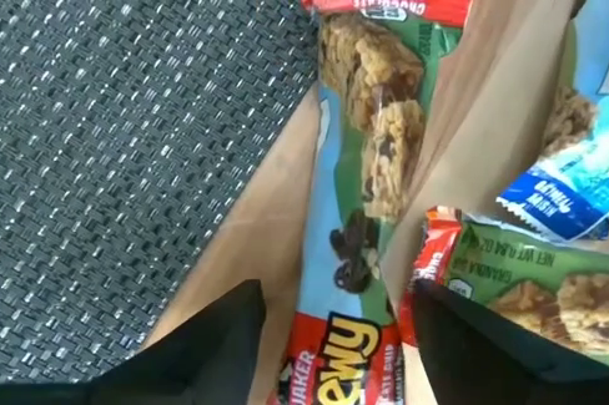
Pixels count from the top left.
Q: If the photo were flipped upside down, which of the blue bar at (590, 162) or the Quaker Chewy granola bar at (352, 237) would end up nearer the top edge?
1) the Quaker Chewy granola bar
2) the blue bar
A: 1
Q: From the camera's view, if a tape measure were pulled out from the blue bar at (590, 162) to reach the gripper, which way would it extend, right or left?
1) left
2) right
A: 1
Q: From the viewpoint of someone looking out from the camera, is the blue bar at (590, 162) on their left or right?
1) right
2) left
A: 1
